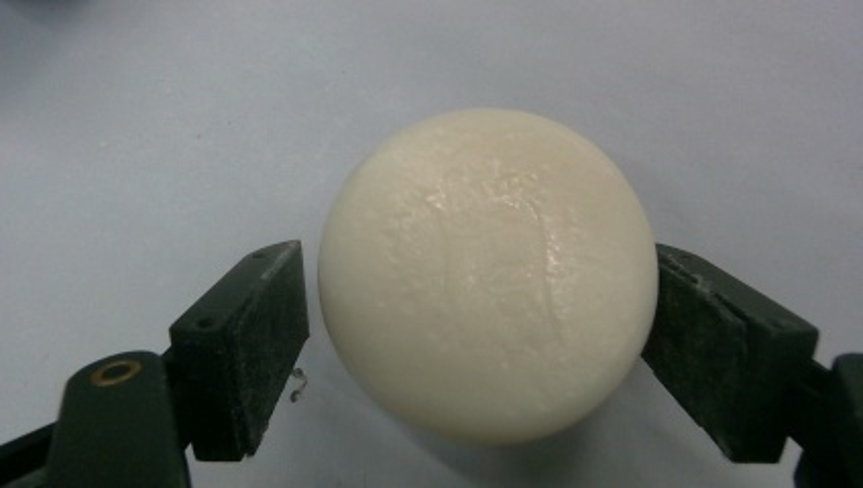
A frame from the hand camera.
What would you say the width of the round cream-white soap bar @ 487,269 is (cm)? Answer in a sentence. To fit around the round cream-white soap bar @ 487,269, the fingers should spread 5.4 cm.
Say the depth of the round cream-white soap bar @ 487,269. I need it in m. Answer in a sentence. Measured from the camera, the round cream-white soap bar @ 487,269 is 0.067 m away.
